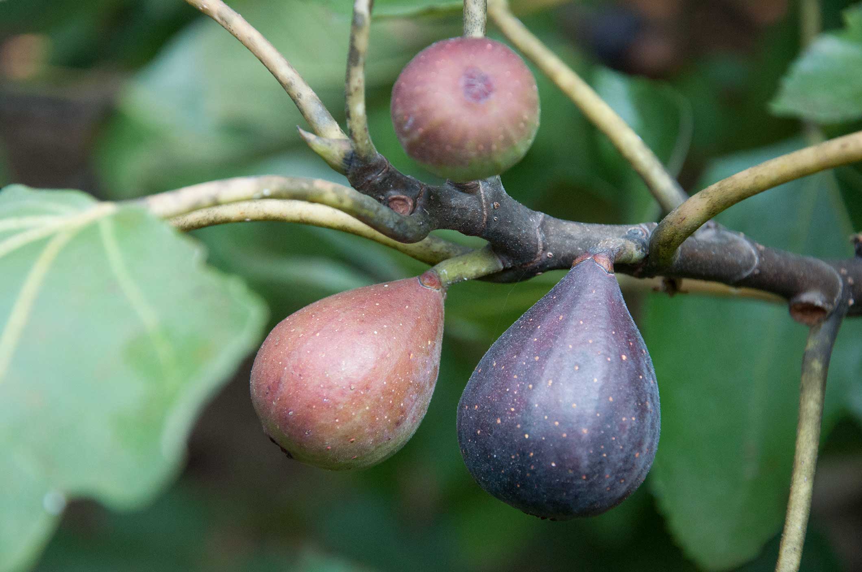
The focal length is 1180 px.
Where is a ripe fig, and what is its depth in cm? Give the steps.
Pixel: (564, 403)
Opposite edges: (533, 514), (602, 258)
Size in the image = √((602 − 533)² + (514 − 258)²) = 265 px
Physical size ≈ 5.4 cm
Distance = focal length × physical size / size in the image = 1180 × 5.4 / 265 = 24.0 cm
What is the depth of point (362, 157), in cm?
23.6
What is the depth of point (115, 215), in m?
0.227
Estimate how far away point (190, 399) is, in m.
0.210
